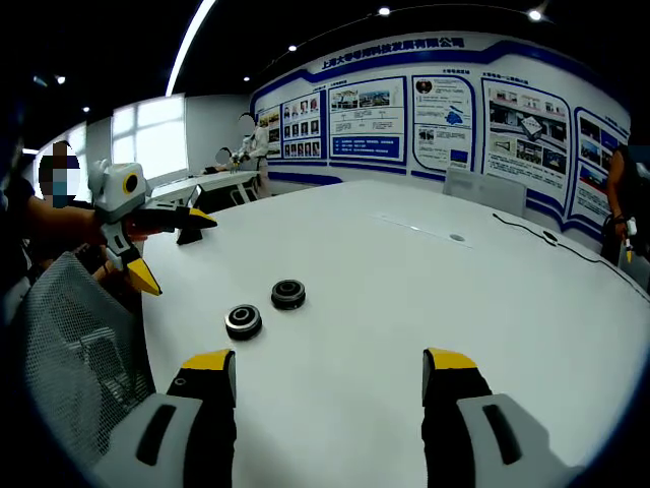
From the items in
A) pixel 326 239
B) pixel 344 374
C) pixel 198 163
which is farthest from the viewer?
pixel 198 163

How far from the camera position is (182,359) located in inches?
6.74

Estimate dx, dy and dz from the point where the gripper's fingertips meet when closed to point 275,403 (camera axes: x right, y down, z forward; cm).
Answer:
(-4.9, 6.7, 2.0)

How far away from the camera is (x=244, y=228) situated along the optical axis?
0.524 metres

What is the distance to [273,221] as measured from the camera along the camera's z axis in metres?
0.566

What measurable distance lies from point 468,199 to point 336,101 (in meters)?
2.383

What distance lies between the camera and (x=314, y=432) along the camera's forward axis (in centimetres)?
12.2

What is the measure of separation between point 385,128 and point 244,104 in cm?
336.3

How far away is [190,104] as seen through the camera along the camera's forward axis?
9.061ft

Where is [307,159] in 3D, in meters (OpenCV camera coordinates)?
(-0.345, -1.458, 3.156)

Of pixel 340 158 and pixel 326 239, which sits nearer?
pixel 326 239

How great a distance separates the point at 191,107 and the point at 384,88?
11.660ft

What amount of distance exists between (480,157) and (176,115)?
475.9 centimetres

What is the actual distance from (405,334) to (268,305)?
0.171 m

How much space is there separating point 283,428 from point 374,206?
2.152 ft

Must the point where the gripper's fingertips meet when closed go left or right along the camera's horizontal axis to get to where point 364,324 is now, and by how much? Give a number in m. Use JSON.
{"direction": "right", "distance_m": 0.036}

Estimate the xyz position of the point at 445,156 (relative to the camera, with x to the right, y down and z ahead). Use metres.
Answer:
(1.173, -0.967, 1.790)

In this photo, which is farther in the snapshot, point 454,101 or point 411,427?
point 454,101

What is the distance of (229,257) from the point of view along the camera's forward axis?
0.381m

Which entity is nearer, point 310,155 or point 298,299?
point 298,299

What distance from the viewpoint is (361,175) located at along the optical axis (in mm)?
2629

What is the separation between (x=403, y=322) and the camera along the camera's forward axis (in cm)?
23.2

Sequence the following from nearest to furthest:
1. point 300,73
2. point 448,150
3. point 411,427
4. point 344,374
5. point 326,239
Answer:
point 411,427, point 344,374, point 326,239, point 448,150, point 300,73

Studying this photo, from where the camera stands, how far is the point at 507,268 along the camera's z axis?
1.057 ft

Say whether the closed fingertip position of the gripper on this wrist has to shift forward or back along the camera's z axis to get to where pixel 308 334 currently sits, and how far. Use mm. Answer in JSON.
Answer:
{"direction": "forward", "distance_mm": 94}

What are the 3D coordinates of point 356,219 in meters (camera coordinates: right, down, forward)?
(0.075, -0.088, 0.573)

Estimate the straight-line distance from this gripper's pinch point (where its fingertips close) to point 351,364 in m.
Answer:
0.077
